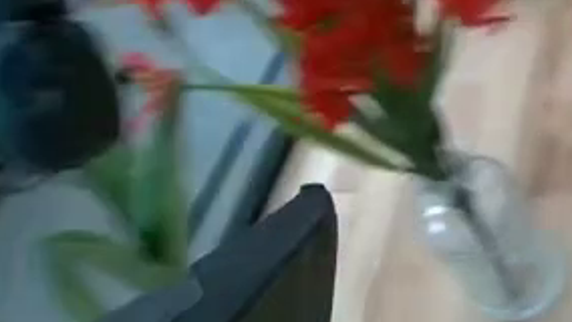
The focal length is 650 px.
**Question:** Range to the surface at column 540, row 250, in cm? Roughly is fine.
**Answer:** 37 cm.

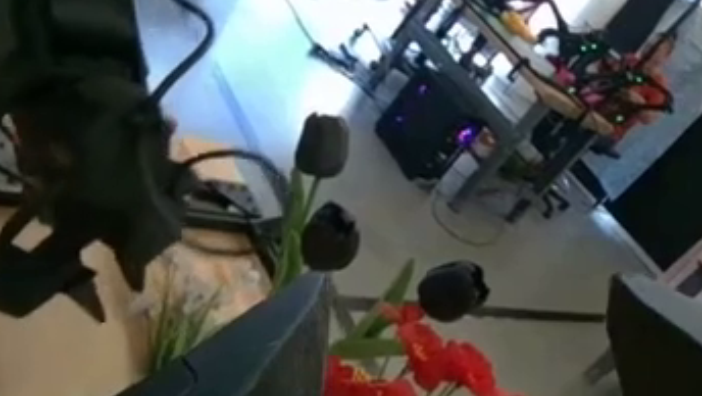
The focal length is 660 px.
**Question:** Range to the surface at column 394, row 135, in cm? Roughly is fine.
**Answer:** 367 cm.

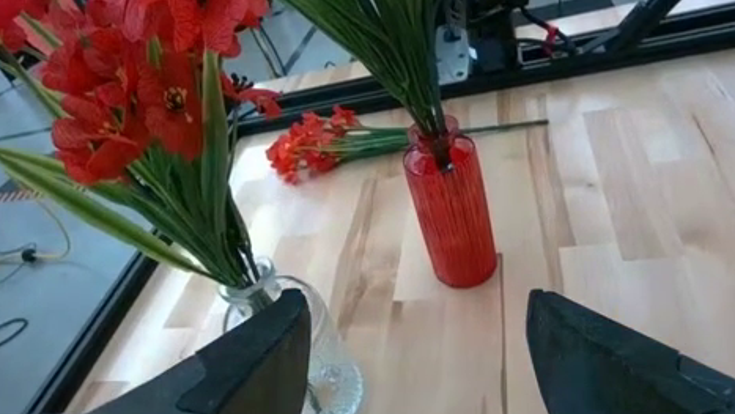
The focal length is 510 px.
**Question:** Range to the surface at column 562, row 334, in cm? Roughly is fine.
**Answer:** 9 cm.

